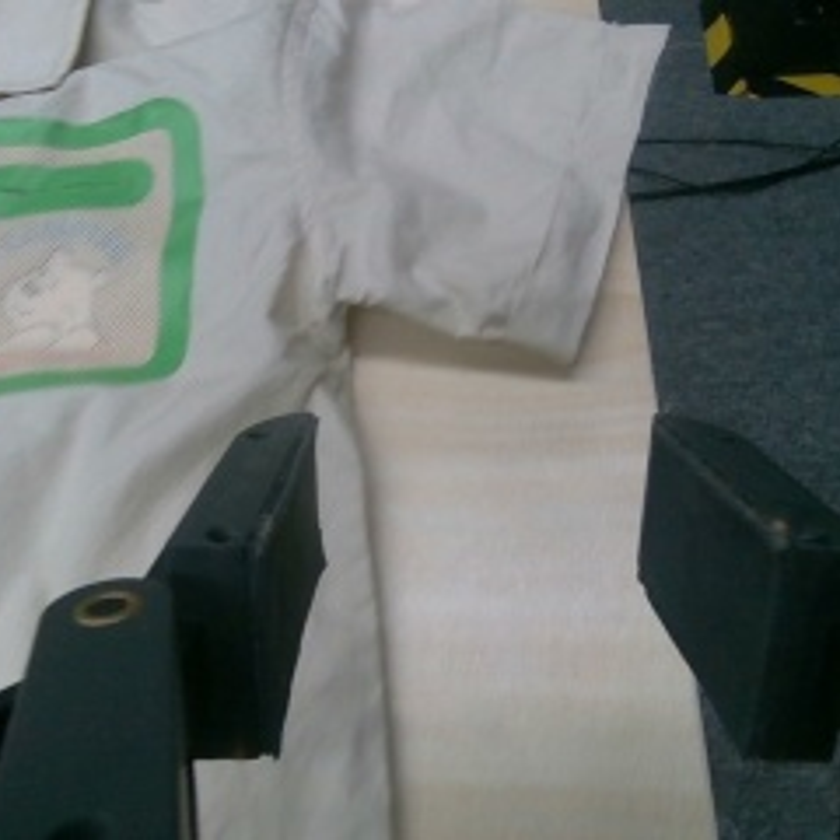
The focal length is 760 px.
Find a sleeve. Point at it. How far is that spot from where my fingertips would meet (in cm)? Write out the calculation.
Where the fingertips would meet: at (472, 464), depth ≈ 11.2 cm
Sleeve: at (470, 103), depth ≈ 25.0 cm
Forward = object depth - fingertip depth = 25.0 - 11.2 = 13.8 cm
Right of the fingertips ≈ 1.0 cm
Down from the fingertips ≈ -11.1 cm
Straight-line distance = √(forward² + right² + down²) = √(13.8² + 1.0² + (-11.1)²) = 17.7 cm
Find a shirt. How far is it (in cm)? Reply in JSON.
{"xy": [43, 211], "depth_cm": 24.7}
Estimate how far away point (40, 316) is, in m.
0.226
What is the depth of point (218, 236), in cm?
23.3
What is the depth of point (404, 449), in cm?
18.9
